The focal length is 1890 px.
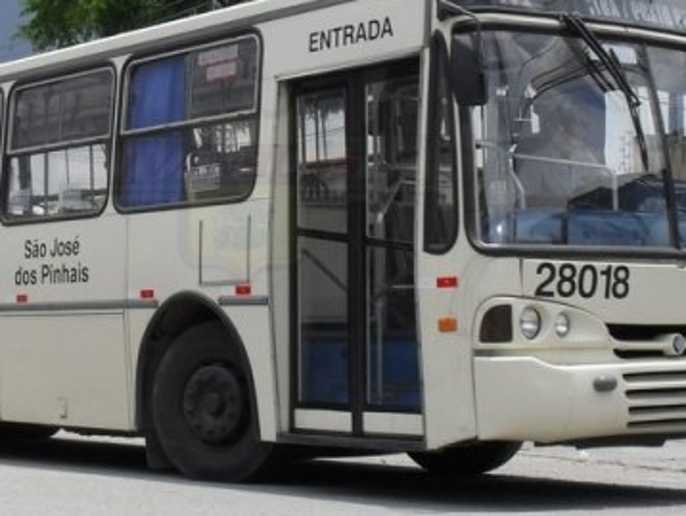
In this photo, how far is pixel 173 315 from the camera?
504 inches

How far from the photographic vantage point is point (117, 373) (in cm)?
1326

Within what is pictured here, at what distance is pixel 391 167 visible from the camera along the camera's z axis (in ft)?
36.3

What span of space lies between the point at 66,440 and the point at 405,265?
8.13 m

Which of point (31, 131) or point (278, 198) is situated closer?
point (278, 198)

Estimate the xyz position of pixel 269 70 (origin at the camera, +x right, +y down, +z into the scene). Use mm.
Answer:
(-469, -1195, 12019)

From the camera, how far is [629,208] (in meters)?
10.9

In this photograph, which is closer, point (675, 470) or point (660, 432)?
point (660, 432)

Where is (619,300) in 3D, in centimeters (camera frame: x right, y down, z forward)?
(153, 23, 1062)

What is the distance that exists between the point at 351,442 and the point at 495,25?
2.56m

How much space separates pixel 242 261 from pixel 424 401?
1.94 m

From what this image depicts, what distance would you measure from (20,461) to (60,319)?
173cm

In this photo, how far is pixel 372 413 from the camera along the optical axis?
36.4 ft

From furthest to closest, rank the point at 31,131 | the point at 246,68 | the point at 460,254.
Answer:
the point at 31,131, the point at 246,68, the point at 460,254

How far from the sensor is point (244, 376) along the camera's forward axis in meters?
12.1

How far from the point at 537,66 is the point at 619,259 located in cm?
118

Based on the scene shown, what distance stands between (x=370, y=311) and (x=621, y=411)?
1.62 metres

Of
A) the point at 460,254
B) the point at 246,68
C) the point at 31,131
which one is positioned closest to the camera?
the point at 460,254

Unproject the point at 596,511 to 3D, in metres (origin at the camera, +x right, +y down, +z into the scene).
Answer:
(1.40, 1.40, 10.62)

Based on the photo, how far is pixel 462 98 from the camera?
10.3 metres

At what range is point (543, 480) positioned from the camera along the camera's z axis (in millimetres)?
13365

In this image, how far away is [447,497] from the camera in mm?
11686
